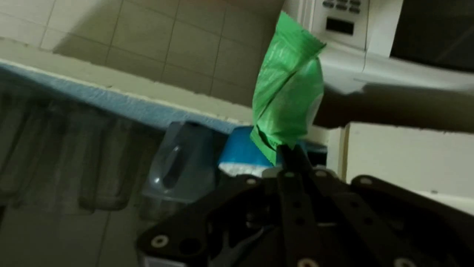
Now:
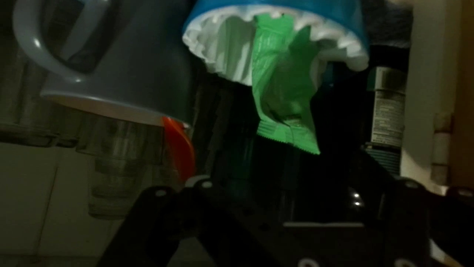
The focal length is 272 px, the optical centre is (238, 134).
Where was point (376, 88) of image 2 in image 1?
hidden
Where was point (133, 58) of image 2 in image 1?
[188, 178]
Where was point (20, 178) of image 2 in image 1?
[83, 225]
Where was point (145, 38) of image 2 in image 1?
[193, 167]
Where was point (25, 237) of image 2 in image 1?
out of view
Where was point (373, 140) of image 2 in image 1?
hidden
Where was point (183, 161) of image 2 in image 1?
hidden
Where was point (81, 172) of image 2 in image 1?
[124, 219]
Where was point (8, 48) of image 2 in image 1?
[103, 154]
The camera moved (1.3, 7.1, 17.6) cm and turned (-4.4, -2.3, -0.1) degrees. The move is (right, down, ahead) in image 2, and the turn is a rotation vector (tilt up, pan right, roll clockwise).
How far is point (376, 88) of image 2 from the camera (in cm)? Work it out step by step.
In image 1: hidden, so can't triangulate
Depth ~ 22.8 cm
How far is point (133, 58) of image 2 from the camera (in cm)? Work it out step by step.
In image 1: (188, 178)
Lens distortion: small
Corrected for the turn = (188, 178) rotated by (4.4, 2.3, 0.1) degrees = (200, 156)
Parallax in y = 156 - 58 = 98 px
Pixels from centre = 156 - 134 = 22 px
Depth = (focal length * move down - pixels from centre * move ahead) / parallax = (272 * 7.1 - 22 * 17.6) / 98 = (1931.2 - 387.2) / 98 = 1544 / 98 = 15.8 cm
